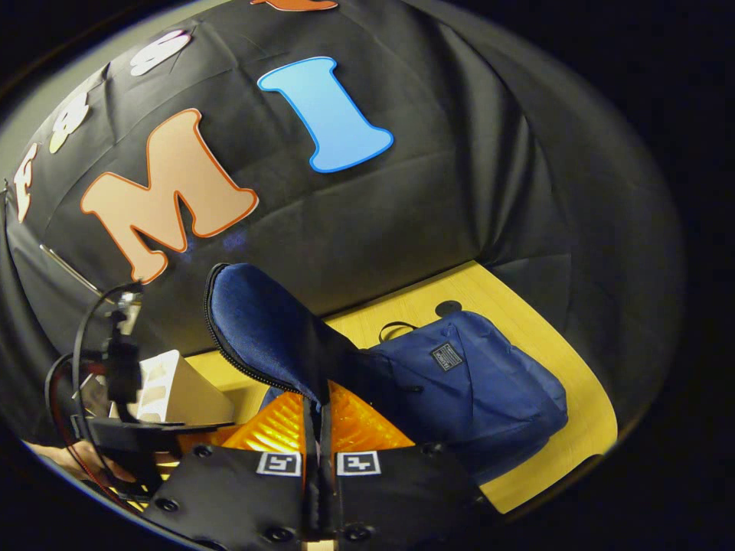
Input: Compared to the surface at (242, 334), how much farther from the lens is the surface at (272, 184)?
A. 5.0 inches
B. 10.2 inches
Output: B
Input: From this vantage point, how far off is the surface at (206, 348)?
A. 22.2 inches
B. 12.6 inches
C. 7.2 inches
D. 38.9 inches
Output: A
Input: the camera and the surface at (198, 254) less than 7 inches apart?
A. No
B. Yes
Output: A
